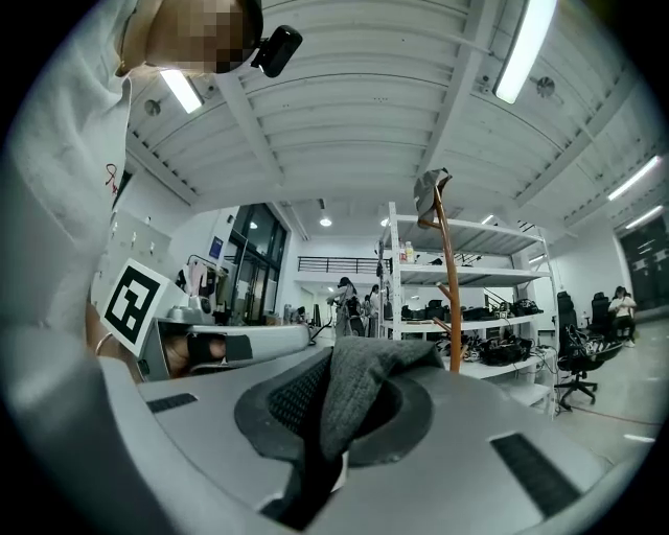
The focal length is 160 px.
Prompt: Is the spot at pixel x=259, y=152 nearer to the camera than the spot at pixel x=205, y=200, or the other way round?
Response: the spot at pixel x=259, y=152

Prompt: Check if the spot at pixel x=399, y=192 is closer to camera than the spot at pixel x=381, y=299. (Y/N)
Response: N

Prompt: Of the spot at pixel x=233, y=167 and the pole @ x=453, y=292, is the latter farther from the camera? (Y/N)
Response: N

